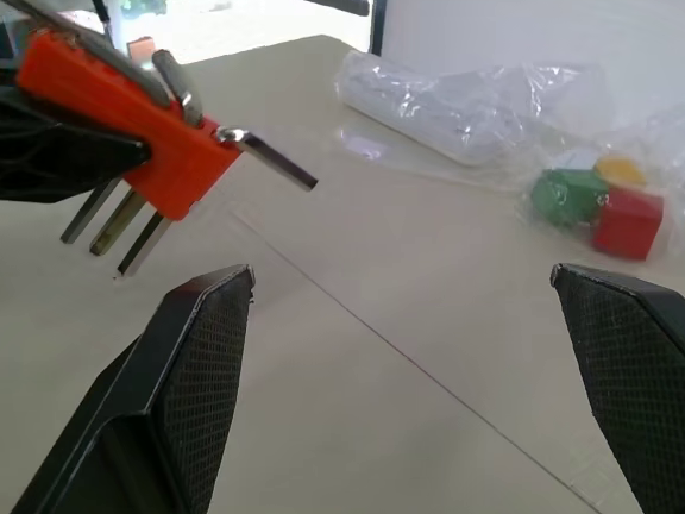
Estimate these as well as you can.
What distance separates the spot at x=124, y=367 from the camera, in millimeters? Roughly 62 mm.
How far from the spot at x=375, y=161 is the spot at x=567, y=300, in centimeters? I get 38.8 cm.
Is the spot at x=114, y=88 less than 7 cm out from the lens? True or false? false
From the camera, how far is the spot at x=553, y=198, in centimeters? 39.8 cm or so.
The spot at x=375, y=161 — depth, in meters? That's 0.470 m.
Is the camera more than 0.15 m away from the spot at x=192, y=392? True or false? false
